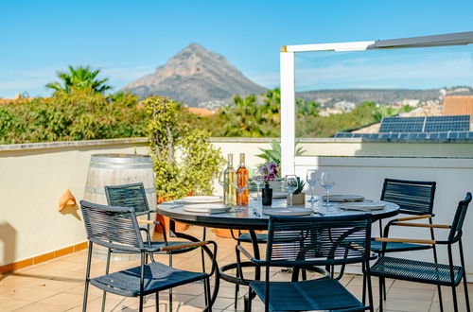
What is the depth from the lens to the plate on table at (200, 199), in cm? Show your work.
Edge pixels: (182, 199), (222, 199)
Actual span parallel to the image plane ≈ 25.7 cm
Span in the image = 222 - 182 = 40 px
Focal length ≈ 600 px
Depth = focal length × actual span / span in the image = 600 × 25.7 / 40 = 385.5 cm
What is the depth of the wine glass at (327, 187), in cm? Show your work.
Edge pixels: (326, 172), (328, 206)
Actual span parallel to the image plane ≈ 21.1 cm
Span in the image = √((328 - 326)² + (206 - 172)²) = 34 px
Depth = focal length × actual span / span in the image = 600 × 21.1 / 34 = 372.4 cm
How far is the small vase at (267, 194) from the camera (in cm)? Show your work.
Edge pixels: (267, 183), (267, 206)
Actual span parallel to the image plane ≈ 13.8 cm
Span in the image = 206 - 183 = 23 px
Depth = focal length × actual span / span in the image = 600 × 13.8 / 23 = 360.0 cm
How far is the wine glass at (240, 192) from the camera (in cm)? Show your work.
Edge pixels: (241, 174), (239, 209)
Actual span parallel to the image plane ≈ 21.6 cm
Span in the image = √((241 - 239)² + (209 - 174)²) = 35 px
Depth = focal length × actual span / span in the image = 600 × 21.6 / 35 = 370.3 cm
